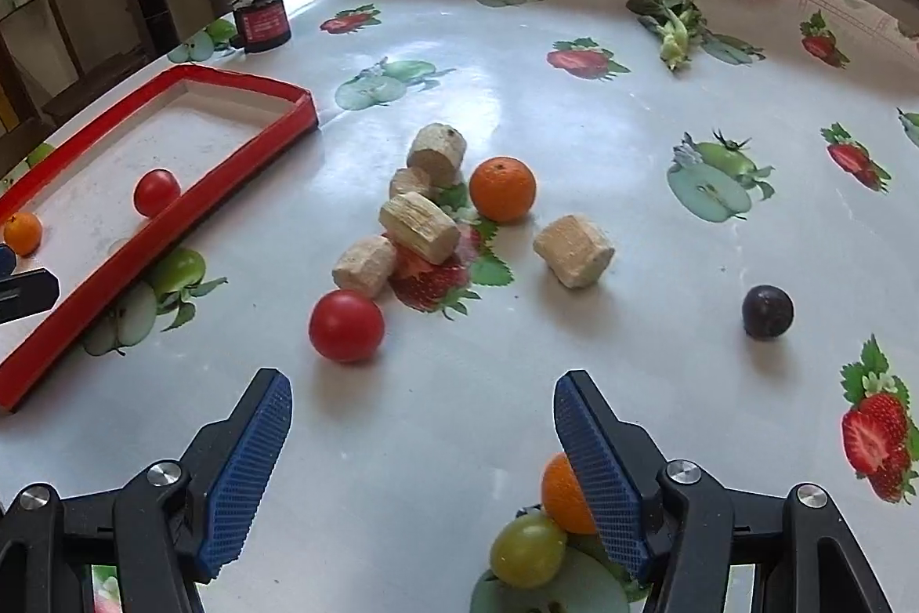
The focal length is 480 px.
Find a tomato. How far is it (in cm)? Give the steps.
Position in the image: (347, 325)
Opposite edges: (308, 327), (385, 327)
Size in pixels = 385 − 308 = 77 px
Real size ≈ 3.3 cm
Depth = focal length × real size ÷ size in pixels = 480 × 3.3 ÷ 77 = 20.6 cm
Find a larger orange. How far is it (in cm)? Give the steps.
Position in the image: (502, 188)
Opposite edges: (471, 174), (533, 204)
Size in pixels = √((533 − 471)² + (204 − 174)²) = 69 px
Real size ≈ 3.7 cm
Depth = focal length × real size ÷ size in pixels = 480 × 3.7 ÷ 69 = 25.7 cm
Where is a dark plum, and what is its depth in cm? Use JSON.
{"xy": [766, 312], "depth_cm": 18.5}
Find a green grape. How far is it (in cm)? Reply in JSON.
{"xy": [527, 551], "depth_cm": 13.4}
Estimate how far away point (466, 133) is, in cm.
32.3
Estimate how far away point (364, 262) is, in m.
0.22
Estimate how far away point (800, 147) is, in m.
0.29
